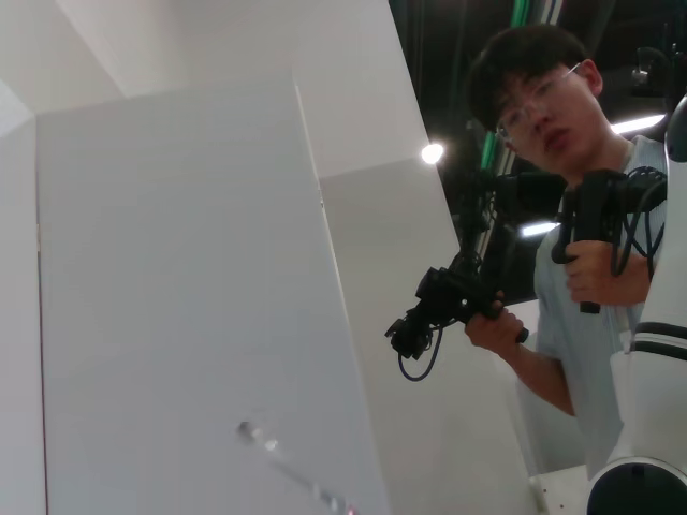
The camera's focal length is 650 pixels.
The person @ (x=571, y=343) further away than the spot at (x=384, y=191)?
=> no
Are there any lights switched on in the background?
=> Yes, there are bright lights on overhead.
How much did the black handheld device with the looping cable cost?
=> Can't tell from the photo.
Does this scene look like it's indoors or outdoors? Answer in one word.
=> Indoors
